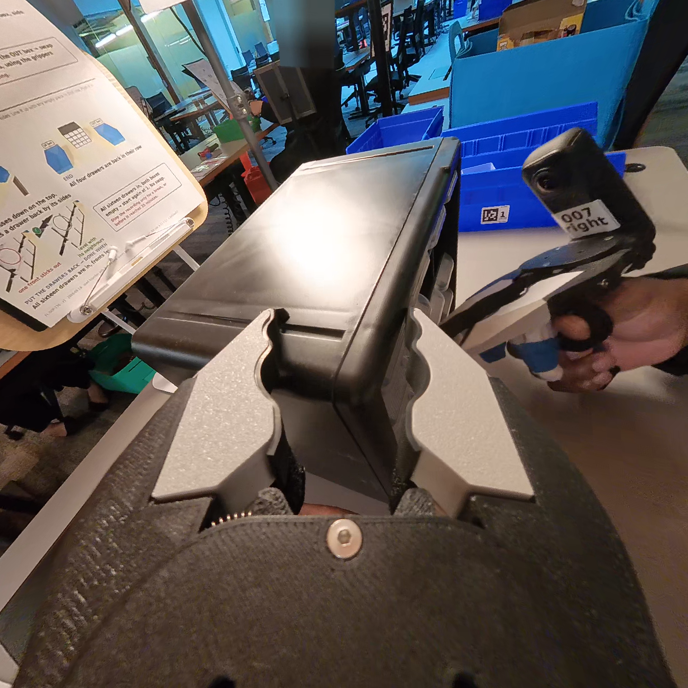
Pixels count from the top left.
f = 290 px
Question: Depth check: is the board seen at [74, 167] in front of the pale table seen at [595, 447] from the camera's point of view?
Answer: Nope

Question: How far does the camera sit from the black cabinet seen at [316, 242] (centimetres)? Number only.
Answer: 19.2

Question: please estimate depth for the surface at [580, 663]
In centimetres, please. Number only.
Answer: 3.8

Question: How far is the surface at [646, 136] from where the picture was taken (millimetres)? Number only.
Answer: 2108

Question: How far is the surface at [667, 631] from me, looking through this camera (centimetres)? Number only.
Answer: 18.8

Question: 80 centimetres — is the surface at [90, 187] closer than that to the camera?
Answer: Yep

